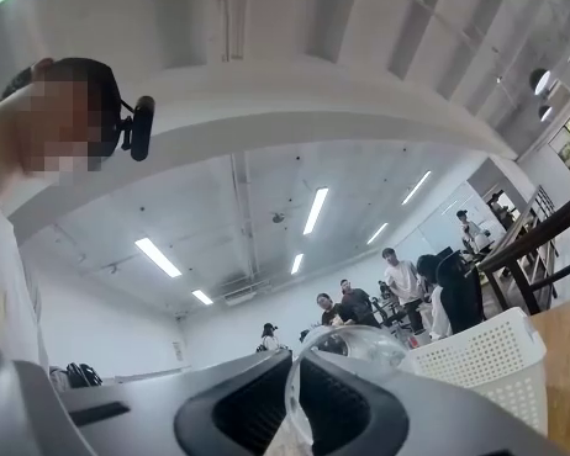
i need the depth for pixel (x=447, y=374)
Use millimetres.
322
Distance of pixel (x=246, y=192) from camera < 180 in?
yes
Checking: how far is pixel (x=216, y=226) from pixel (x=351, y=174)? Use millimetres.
3016
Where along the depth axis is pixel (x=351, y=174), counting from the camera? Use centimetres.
403.0
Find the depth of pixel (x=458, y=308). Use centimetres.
83.7
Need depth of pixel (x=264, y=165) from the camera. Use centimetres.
304.3
